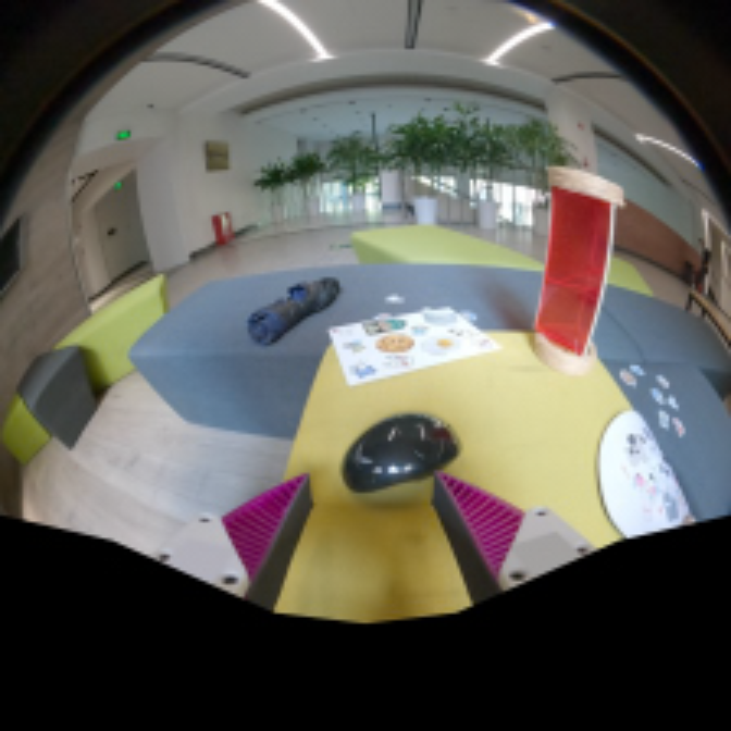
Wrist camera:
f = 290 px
Looking at the point at column 213, row 177 and the point at column 471, row 425, what sits nearer the lens is the point at column 471, row 425.
Looking at the point at column 409, row 282 and the point at column 497, row 190, what sits nearer the lens is the point at column 409, row 282.
Looking at the point at column 171, row 451 and the point at column 217, row 546, what sits nearer the lens is the point at column 217, row 546.
Seen from the camera, the point at column 350, row 579 lies at a depth of 0.155 m.
The straight-line distance between the point at column 217, row 546 and the point at column 171, row 451 is 0.957 m.
